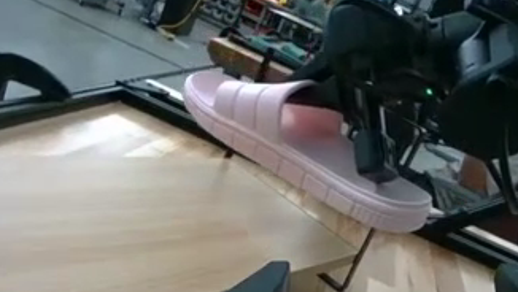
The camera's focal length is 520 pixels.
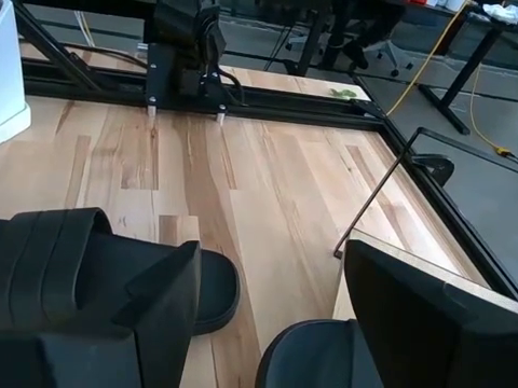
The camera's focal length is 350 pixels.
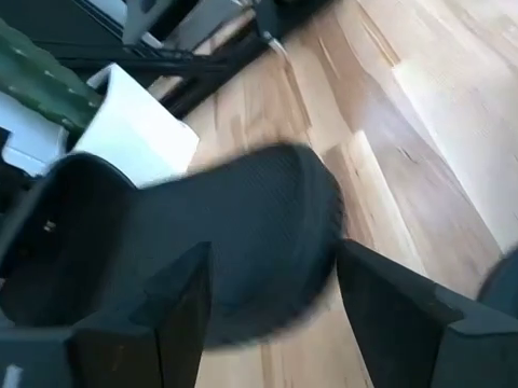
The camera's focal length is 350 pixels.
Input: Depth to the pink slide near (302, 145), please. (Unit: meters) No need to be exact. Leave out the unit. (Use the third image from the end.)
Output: 0.41
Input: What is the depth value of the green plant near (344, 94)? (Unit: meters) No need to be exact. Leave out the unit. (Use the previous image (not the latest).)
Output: 0.76
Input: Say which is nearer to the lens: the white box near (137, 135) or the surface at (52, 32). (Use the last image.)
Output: white box near (137, 135)
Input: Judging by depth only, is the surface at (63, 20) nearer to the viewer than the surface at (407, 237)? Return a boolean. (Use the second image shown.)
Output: False
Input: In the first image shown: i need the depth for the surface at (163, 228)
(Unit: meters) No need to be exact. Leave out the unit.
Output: 0.41
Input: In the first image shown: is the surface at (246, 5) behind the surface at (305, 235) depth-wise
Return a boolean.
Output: True
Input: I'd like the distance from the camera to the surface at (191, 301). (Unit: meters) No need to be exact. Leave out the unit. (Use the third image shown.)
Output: 0.08
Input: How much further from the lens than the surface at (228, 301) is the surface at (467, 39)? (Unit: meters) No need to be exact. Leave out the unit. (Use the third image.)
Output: 0.18
